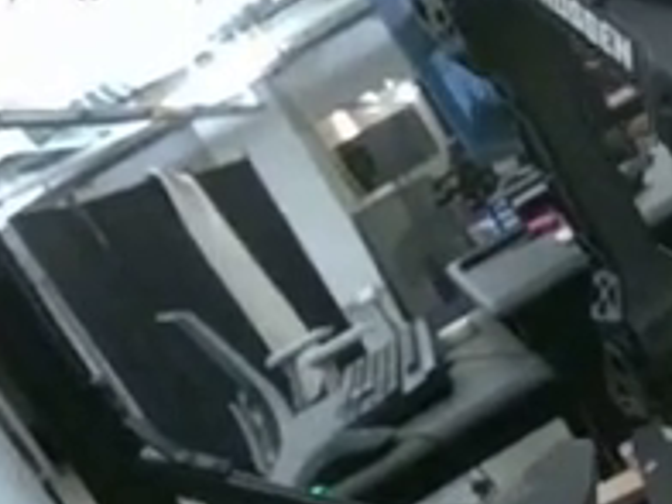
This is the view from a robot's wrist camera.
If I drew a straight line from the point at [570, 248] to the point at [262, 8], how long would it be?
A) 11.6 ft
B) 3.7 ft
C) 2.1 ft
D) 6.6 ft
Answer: A) 11.6 ft
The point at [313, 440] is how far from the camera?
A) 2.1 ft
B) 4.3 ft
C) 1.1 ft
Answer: B) 4.3 ft
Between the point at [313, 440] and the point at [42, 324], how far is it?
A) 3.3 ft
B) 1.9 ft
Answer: B) 1.9 ft
